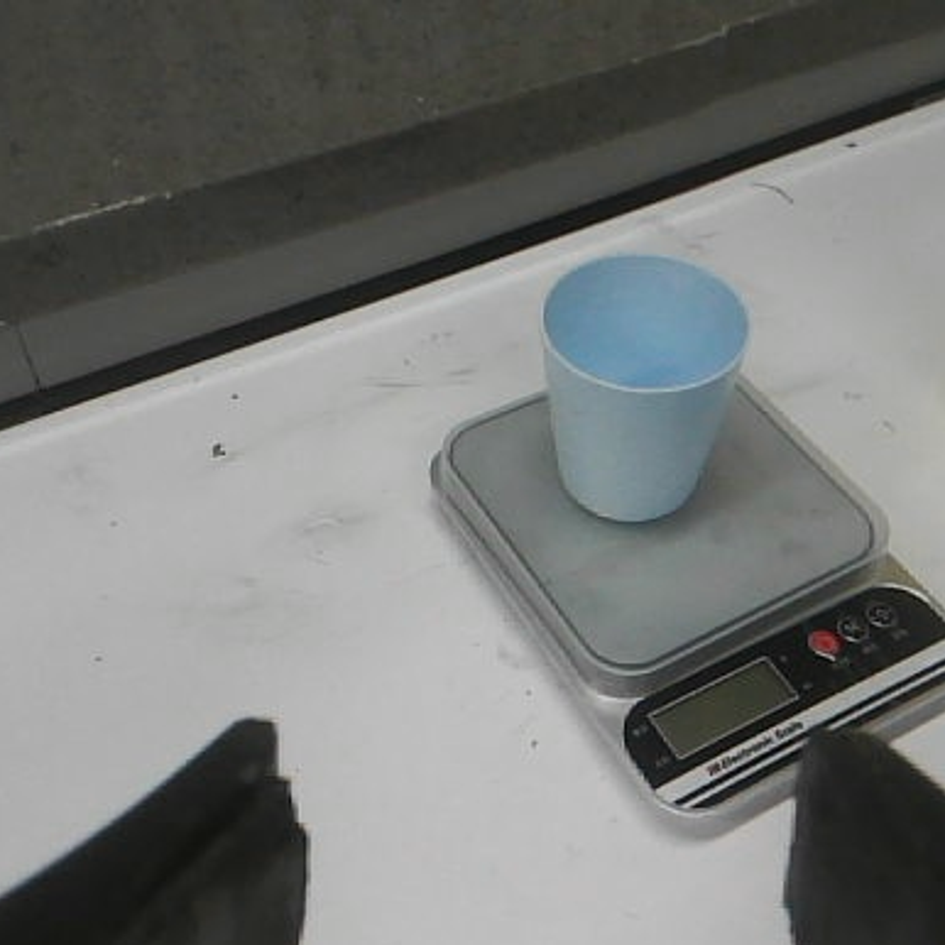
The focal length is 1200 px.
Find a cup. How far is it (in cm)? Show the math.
Pixel: (640, 419)
Edges: (645, 255), (645, 520)
Span in pixels = 520 - 255 = 265 px
Physical span: about 9.9 cm
Distance from the camera = focal length * physical span / span in pixels = 1200 * 9.9 / 265 = 44.8 cm
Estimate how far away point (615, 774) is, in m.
0.440
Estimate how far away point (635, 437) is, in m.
0.422
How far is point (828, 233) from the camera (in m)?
0.665
